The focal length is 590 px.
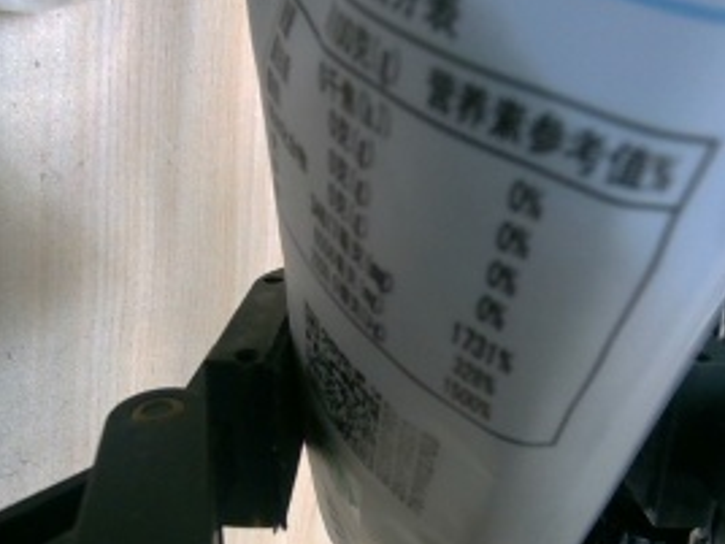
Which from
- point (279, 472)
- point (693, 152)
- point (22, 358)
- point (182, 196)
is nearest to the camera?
point (693, 152)

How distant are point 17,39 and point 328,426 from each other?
12.9cm

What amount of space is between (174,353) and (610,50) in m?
0.176

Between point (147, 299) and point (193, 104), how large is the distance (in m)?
0.062

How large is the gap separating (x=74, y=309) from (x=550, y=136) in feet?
0.507

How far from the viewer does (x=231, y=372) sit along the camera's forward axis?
7.4 centimetres

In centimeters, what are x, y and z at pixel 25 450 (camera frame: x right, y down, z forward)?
(-8.7, 4.6, 15.7)

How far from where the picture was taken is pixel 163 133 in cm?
18.0

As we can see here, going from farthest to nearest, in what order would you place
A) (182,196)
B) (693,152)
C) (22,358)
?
(182,196)
(22,358)
(693,152)

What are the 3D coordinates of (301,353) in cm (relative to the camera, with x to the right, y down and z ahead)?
(-0.8, 1.0, 7.6)

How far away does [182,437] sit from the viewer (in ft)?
0.213

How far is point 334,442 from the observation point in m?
0.077

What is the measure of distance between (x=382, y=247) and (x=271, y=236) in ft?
0.564

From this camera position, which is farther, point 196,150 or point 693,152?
point 196,150

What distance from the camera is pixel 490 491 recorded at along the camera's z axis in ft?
0.198

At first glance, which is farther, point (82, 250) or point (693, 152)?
point (82, 250)

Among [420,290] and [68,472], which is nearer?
[420,290]

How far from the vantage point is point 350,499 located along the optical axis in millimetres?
80

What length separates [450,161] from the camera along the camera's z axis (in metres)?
0.045

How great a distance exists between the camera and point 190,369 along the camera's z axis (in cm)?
19.7

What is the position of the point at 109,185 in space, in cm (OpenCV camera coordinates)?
(-7.0, -2.4, 16.8)

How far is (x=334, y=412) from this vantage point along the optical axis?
74 millimetres
